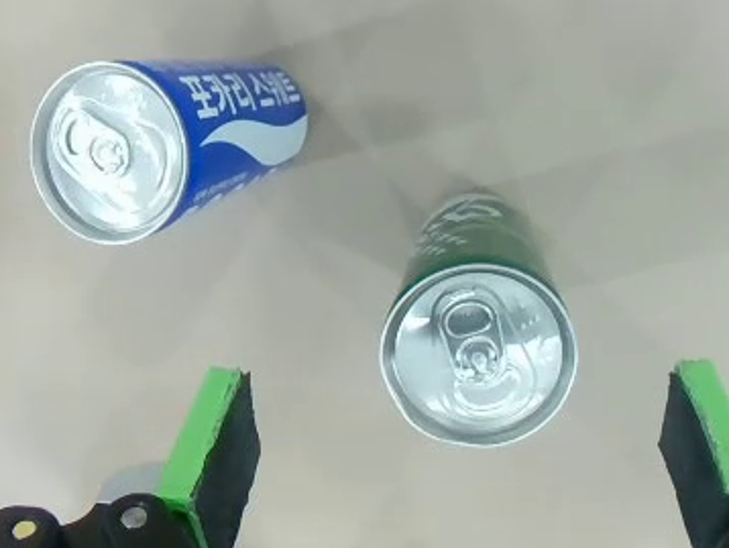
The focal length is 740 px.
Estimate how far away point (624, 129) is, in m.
0.303
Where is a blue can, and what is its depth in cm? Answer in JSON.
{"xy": [137, 139], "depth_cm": 19.8}
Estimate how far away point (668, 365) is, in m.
0.314
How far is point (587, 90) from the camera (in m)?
0.303
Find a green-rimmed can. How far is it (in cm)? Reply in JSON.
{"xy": [477, 347], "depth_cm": 19.1}
